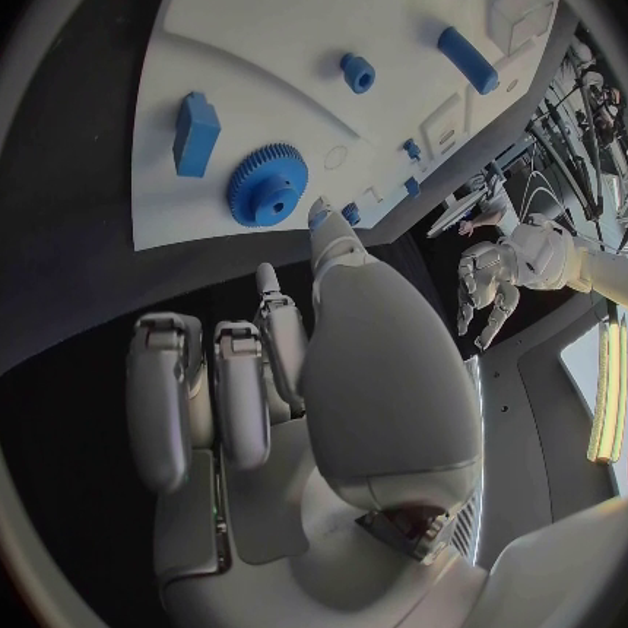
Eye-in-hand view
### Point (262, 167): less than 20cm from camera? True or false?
True

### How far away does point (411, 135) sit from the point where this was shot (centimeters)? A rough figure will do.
About 16cm

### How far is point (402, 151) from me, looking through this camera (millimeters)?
About 182mm

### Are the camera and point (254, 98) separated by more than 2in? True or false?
True

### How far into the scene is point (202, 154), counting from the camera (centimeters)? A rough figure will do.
About 6cm

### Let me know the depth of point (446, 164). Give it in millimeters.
About 279mm

